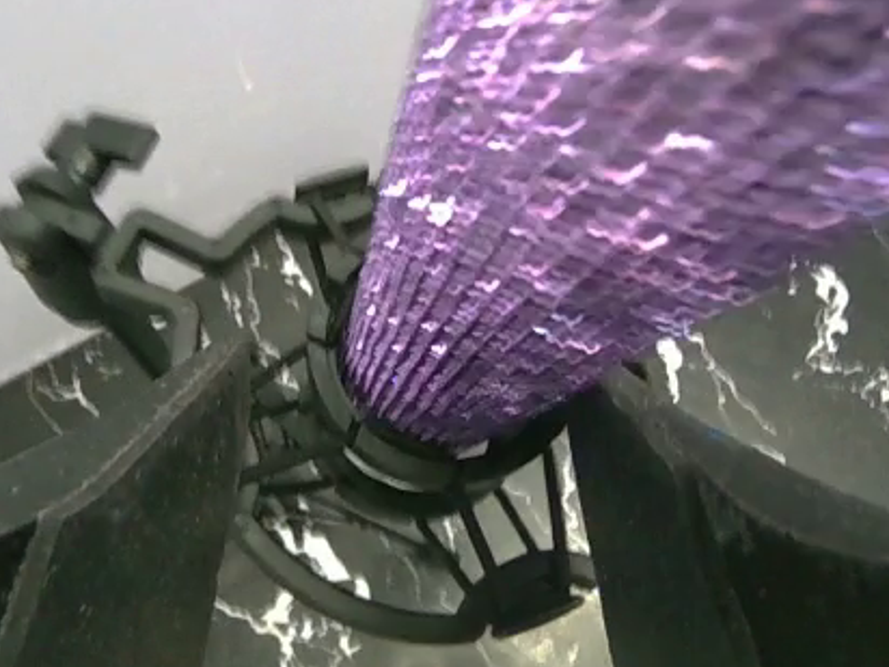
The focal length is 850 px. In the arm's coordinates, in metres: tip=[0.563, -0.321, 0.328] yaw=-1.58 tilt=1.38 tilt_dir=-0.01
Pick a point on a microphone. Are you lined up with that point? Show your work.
Microphone: pixel (672, 83)
Going straight down, the gripper lands at: (405, 364)
Offset right in the image ≈ 0.021 m
Offset up in the image ≈ -0.016 m (measured in the arm's xy plane; from this camera angle, the point appears above the landing spot)
Image right, in the arm's axes = (cos(yaw), sin(yaw)) = (cos(-1.58), sin(-1.58)) = (-0.009, -1.000)
Image up, in the arm's axes = (-sin(yaw), cos(yaw)) = (1.000, -0.009)
Move = offset right × image right + offset up × image up = 0.021 × (-0.009, -1.000) + (-0.016) × (1.000, -0.009) = (-0.016, -0.021) m
Target = tip + move = (0.563, -0.321) + (-0.016, -0.021) = (0.547, -0.342) m
Distance to move = √((-0.016)² + (-0.021)²) = 0.026 m
Lined up (within 0.02 m)? 0.026 ≥ 0.02, so no
